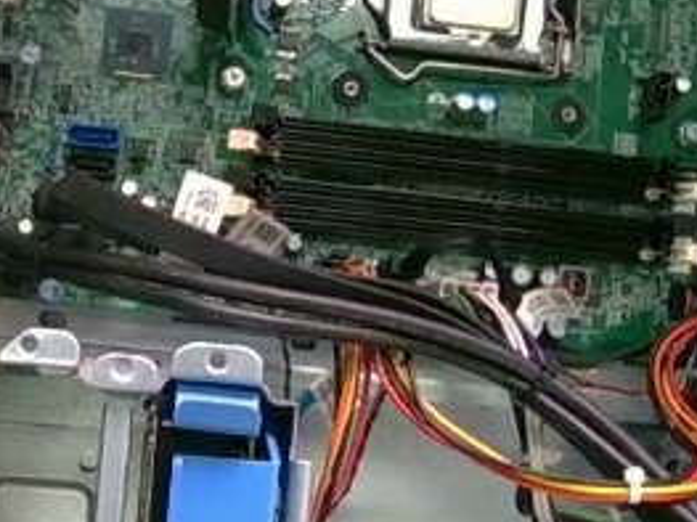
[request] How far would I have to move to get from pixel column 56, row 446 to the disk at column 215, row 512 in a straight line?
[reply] 0.160 m
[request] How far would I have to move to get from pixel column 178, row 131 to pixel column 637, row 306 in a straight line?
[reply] 0.165 m
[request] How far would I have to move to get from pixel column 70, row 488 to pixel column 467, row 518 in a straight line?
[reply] 0.137 m
